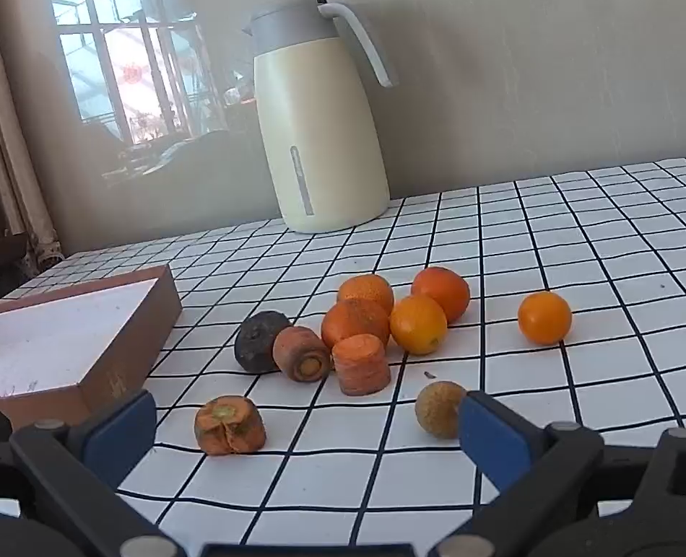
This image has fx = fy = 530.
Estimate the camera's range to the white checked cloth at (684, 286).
I'd say 0.310 m.
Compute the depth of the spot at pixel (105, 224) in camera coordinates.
Looks like 0.848 m.
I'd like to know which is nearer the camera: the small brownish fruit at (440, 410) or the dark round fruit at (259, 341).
It's the small brownish fruit.
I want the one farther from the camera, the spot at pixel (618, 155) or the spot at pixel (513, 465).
Probably the spot at pixel (618, 155).
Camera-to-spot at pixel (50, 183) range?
Roughly 0.849 m.
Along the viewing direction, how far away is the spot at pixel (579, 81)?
It's 0.598 m away.
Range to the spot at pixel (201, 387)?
Around 0.341 m.
